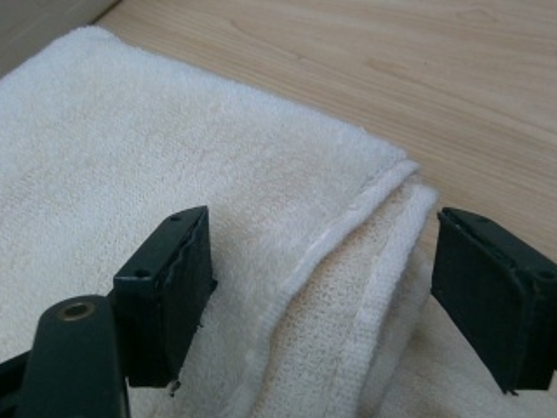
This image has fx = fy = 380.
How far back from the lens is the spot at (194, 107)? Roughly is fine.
About 0.12 metres.
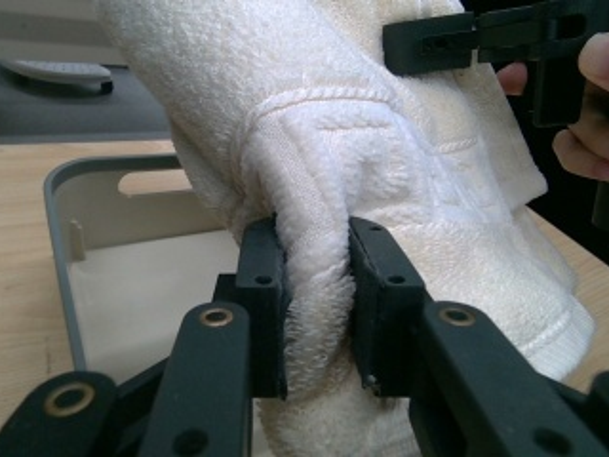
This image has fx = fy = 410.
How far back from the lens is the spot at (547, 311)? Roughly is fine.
About 0.14 metres.
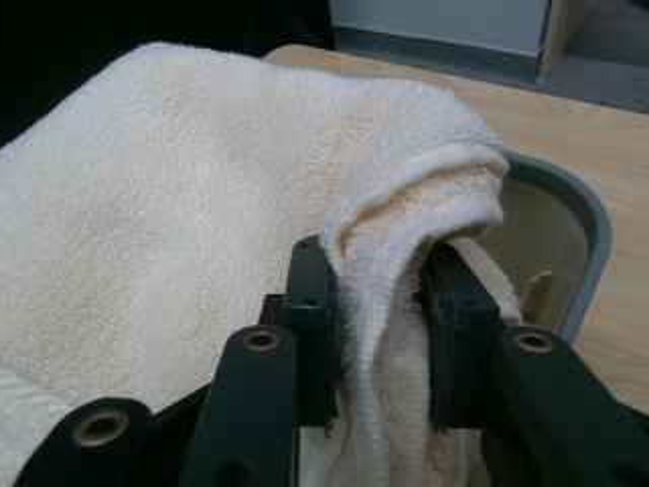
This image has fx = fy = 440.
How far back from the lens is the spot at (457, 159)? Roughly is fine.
About 0.08 metres.
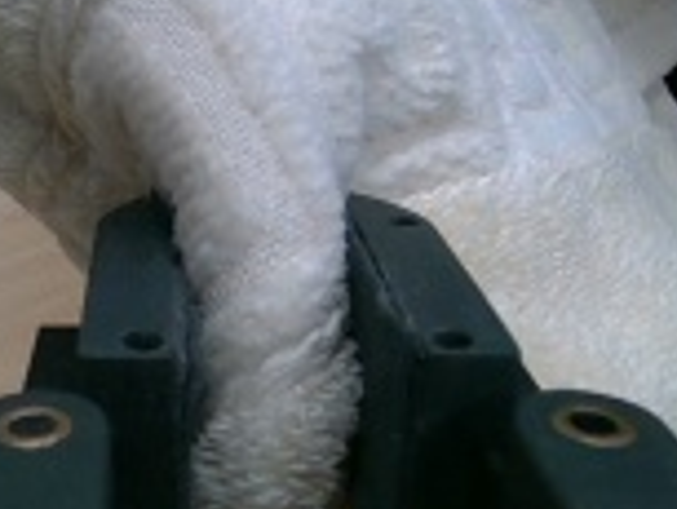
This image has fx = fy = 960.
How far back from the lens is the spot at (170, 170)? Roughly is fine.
About 0.09 metres.
